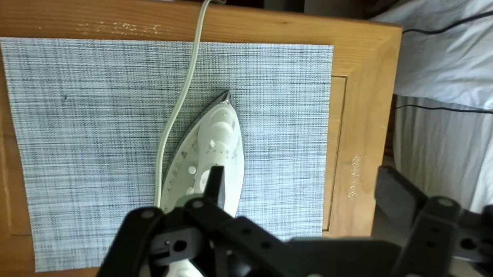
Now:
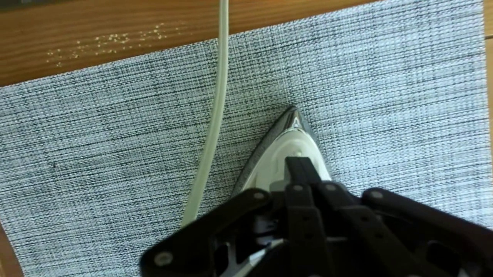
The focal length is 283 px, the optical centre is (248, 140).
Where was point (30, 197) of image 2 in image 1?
[42, 116]
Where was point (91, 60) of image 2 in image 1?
[108, 36]
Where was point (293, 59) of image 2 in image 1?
[232, 64]
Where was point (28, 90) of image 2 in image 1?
[59, 45]
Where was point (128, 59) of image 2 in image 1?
[133, 41]
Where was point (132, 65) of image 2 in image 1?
[135, 45]
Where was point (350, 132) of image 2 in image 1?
[257, 112]
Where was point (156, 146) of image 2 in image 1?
[139, 98]
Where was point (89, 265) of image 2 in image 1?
[75, 170]
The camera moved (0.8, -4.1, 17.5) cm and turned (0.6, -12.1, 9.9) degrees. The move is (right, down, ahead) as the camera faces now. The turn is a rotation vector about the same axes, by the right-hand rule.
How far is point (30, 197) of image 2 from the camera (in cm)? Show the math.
Match in image 1: (42, 116)
Lens distortion: small
Without the rotation = (42, 116) rotated by (-0.6, 12.1, -9.9) degrees = (121, 148)
Shift in x = 121 − 30 = 91 px
Pixels from centre = 121 − 248 = -127 px
Depth = (focal length × move right − pixels from centre × move ahead) ÷ shift = (283 × 0.8 − (-127) × 17.5) ÷ 91 = (226.4 − (-2222.5)) ÷ 91 = 2448.9 ÷ 91 = 26.9 cm
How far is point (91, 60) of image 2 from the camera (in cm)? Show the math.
Match in image 1: (108, 36)
Lens distortion: small
Without the rotation = (108, 36) rotated by (-0.6, 12.1, -9.9) degrees = (163, 66)
Shift in x = 163 − 91 = 72 px
Pixels from centre = 163 − 248 = -85 px
Depth = (focal length × move right − pixels from centre × move ahead) ÷ shift = (283 × 0.8 − (-85) × 17.5) ÷ 72 = (226.4 − (-1487.5)) ÷ 72 = 1713.9 ÷ 72 = 23.8 cm
